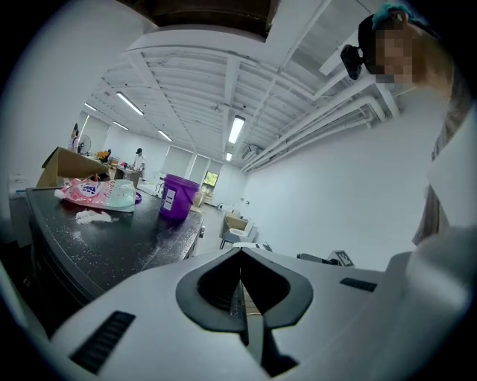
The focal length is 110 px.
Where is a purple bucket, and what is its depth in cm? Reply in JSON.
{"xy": [178, 197], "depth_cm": 41.3}
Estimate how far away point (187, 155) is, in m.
4.189
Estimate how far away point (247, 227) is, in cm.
274.3
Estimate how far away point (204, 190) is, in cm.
437.1
